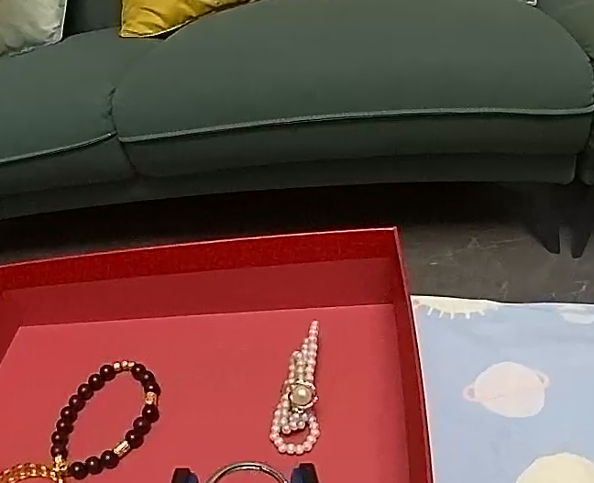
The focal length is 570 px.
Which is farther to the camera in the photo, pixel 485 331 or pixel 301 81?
pixel 301 81

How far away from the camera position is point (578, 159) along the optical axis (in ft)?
2.599

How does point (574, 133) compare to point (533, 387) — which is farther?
point (574, 133)

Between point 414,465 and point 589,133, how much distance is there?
69.9 centimetres

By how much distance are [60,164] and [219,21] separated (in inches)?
14.69

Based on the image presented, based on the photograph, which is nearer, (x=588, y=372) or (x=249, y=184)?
(x=588, y=372)

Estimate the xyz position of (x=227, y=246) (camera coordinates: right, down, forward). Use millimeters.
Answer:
(-35, 2, 289)

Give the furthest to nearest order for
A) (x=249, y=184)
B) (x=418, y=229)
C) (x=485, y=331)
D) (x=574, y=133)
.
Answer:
(x=418, y=229) → (x=249, y=184) → (x=574, y=133) → (x=485, y=331)

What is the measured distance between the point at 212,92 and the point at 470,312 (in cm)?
59.1

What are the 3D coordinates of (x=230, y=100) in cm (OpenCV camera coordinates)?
(-8.9, -20.0, 77.3)

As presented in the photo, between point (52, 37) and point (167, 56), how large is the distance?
0.413 m

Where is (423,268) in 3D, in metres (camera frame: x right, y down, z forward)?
(0.213, 0.042, 0.933)

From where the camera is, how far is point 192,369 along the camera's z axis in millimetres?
281

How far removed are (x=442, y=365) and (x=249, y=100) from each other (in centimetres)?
58.2

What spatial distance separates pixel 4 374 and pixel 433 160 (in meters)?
0.654

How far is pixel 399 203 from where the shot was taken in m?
1.103

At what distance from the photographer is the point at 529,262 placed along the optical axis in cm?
91.3

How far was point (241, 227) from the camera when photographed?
43.44 inches

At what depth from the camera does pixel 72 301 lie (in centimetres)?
31.3

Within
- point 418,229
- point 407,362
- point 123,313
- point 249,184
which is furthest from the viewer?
point 418,229

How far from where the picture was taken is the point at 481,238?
0.977 meters

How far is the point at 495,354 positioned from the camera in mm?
264

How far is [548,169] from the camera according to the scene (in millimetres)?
806
